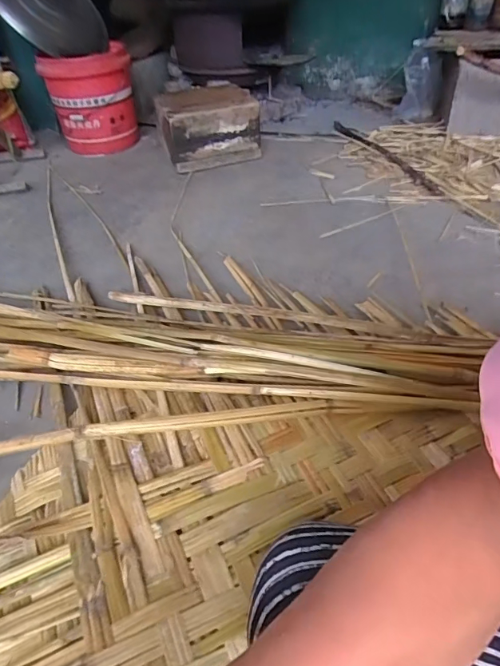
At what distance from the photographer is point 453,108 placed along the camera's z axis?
4.420ft

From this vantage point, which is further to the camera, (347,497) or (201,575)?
(347,497)

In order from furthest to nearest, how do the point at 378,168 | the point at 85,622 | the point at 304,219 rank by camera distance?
the point at 378,168
the point at 304,219
the point at 85,622

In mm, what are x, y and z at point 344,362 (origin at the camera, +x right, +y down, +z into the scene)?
(123, 39, 582)

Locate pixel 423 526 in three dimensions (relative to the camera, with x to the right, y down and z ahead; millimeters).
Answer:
(99, 111, 256)

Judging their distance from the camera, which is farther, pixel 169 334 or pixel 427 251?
pixel 427 251

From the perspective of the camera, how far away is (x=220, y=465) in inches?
20.54

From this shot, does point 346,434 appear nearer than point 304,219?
Yes

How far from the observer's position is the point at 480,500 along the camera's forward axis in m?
0.254

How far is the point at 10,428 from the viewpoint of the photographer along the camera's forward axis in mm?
614

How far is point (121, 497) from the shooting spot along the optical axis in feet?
1.596

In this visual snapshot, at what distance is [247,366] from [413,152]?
988mm

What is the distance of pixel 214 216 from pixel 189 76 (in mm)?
867

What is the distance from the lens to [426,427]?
0.542 meters

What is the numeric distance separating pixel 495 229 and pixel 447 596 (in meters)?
0.886

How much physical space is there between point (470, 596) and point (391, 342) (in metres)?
0.409

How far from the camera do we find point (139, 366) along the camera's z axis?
614 millimetres

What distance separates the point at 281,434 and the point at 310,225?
1.936 ft

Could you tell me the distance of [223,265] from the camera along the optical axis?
886 mm

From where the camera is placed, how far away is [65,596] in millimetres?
425

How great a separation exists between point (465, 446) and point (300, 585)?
30.6 centimetres

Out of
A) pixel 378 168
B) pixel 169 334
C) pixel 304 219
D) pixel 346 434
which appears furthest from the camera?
pixel 378 168

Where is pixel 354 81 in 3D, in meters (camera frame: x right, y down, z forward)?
(0.429, -1.036, 1.840)
